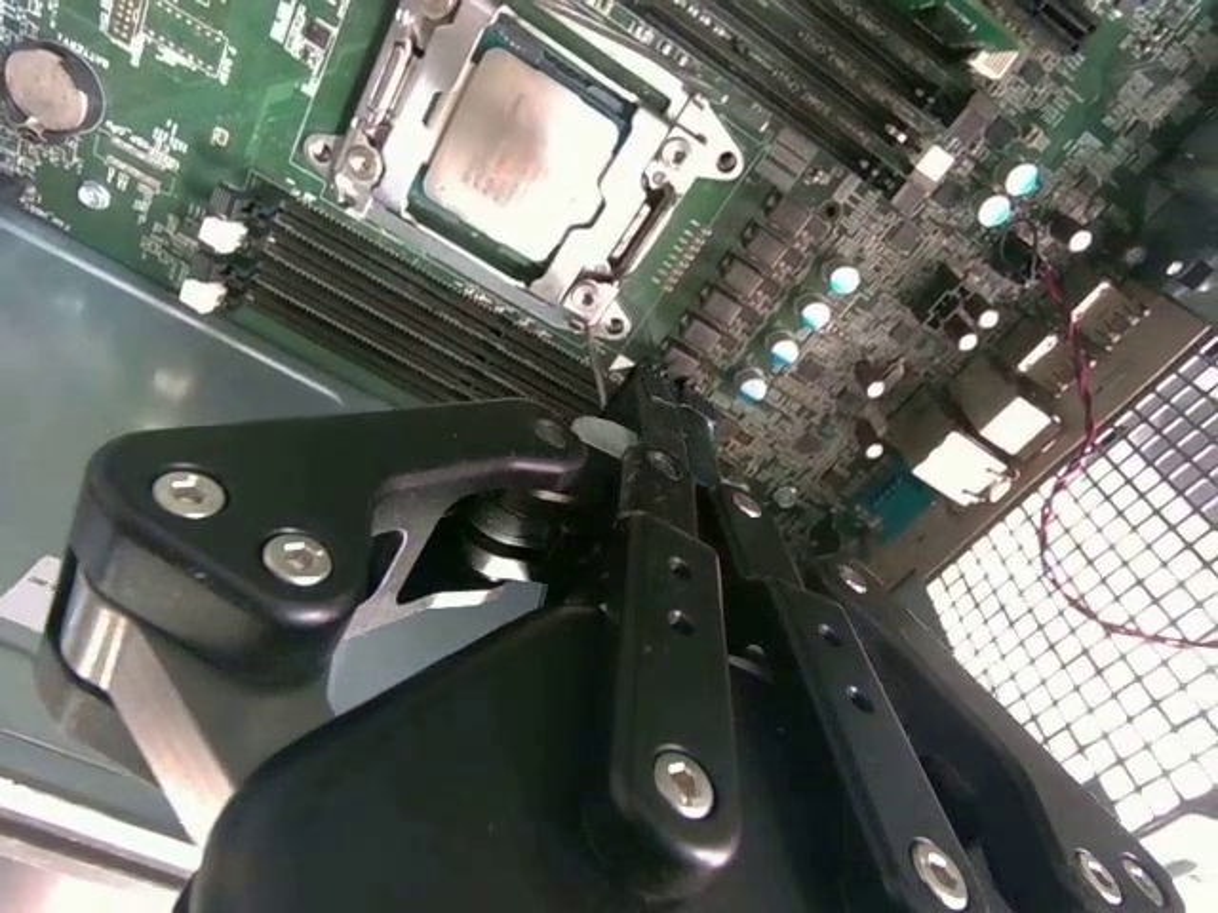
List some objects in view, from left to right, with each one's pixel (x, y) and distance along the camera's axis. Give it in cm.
1. black memory slot: [404, 320]; 22.8 cm
2. black memory slot: [448, 310]; 22.6 cm
3. silver CPU processor: [539, 156]; 19.5 cm
4. black memory slot: [769, 46]; 18.4 cm
5. black memory slot: [817, 118]; 19.2 cm
6. green motherboard: [819, 213]; 20.6 cm
7. black memory slot: [937, 101]; 18.1 cm
8. red wire: [1060, 582]; 18.7 cm

